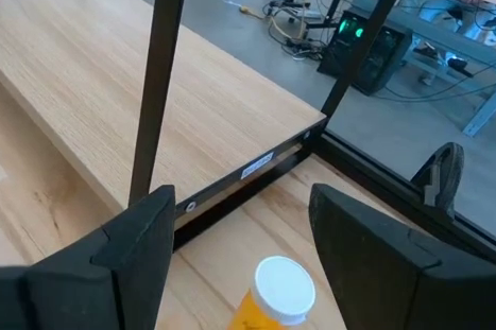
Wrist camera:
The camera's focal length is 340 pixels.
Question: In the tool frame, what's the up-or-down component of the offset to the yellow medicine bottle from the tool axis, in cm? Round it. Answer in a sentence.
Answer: I'd say 6 cm down.

